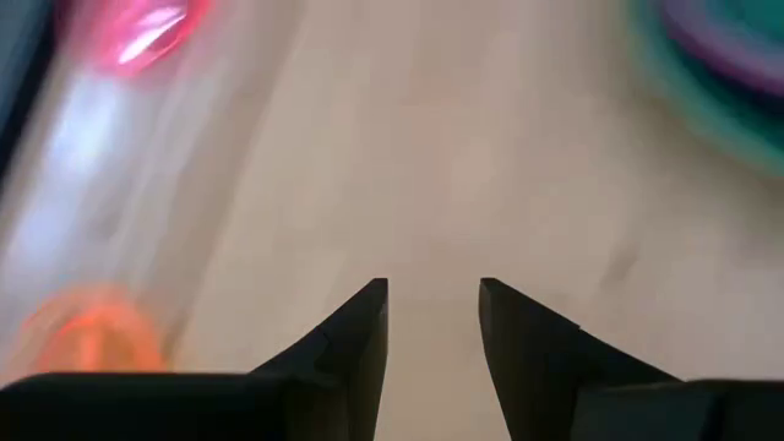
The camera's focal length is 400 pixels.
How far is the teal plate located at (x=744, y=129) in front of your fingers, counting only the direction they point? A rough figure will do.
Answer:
Approximately 0.07 m.
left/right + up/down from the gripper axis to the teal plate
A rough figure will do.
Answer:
Just 0.14 m right and 0.04 m up.
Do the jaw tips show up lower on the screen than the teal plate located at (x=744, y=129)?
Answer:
Yes.
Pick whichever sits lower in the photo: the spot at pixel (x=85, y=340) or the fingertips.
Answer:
In the photo, the spot at pixel (x=85, y=340) appears lower than the fingertips.
